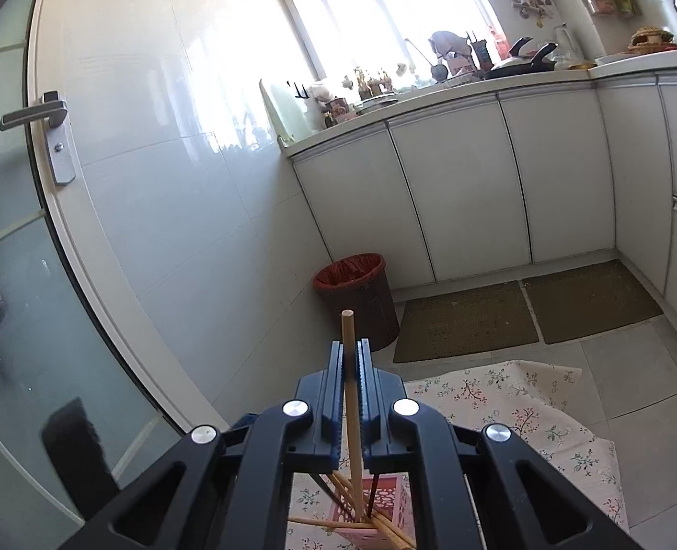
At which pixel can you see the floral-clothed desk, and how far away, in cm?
[548,422], 30.0 cm

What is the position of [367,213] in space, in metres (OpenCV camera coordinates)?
(0.108, -0.230, 1.086)

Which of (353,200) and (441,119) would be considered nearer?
(441,119)

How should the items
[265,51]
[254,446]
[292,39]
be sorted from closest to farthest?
[254,446], [265,51], [292,39]

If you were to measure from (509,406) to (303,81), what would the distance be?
5.266ft

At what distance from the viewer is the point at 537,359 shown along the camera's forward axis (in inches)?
26.96

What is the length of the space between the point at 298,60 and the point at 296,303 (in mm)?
1316

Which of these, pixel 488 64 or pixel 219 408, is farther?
pixel 488 64

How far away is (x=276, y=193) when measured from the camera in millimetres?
978

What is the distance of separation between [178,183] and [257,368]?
0.52 m

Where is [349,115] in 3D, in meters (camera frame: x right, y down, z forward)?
(0.052, -0.814, 1.357)

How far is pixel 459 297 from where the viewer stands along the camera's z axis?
1.11m

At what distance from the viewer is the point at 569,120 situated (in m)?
0.66

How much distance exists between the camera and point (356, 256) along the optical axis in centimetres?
112.6

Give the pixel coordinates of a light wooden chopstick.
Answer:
(354, 417)

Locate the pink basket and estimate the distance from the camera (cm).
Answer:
(395, 498), 23.9 cm

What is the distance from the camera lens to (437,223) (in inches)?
39.98

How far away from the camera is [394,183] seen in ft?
3.27

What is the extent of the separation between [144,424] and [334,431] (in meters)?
0.46

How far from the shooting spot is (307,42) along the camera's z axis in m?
1.35
